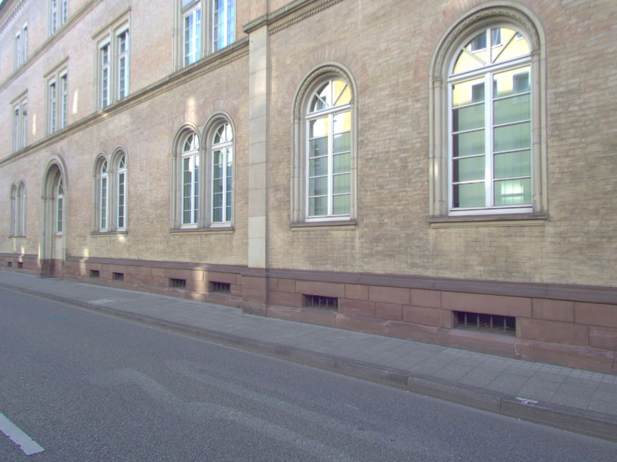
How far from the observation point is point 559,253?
17.9 ft

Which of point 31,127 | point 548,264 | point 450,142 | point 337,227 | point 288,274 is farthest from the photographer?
point 31,127

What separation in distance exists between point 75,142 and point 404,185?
14.6m

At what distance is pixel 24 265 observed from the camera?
20343mm

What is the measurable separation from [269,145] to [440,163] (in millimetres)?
3702

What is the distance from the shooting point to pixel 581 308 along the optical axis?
5205mm

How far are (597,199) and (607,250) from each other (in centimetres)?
58

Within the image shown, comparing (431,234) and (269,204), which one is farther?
(269,204)

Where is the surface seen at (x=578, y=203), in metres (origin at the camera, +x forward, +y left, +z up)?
(5.34, -3.20, 0.32)

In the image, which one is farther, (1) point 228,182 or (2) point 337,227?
(1) point 228,182

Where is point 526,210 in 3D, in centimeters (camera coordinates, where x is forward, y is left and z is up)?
(591, -287, 26)

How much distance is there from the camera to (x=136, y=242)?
13148 mm

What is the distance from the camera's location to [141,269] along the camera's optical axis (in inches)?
503

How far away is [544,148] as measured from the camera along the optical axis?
18.2 feet

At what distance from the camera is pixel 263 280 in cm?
862

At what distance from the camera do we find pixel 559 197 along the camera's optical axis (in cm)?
544

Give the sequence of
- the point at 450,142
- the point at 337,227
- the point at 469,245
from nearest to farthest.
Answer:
the point at 469,245
the point at 450,142
the point at 337,227

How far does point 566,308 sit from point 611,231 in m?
0.99

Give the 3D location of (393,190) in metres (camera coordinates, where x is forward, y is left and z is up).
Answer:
(6.95, -1.33, 0.61)

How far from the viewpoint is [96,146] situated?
15.3 meters

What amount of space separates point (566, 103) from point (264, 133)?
5.32 meters

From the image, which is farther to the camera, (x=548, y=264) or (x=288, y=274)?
(x=288, y=274)

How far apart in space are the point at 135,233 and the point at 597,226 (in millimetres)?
11801
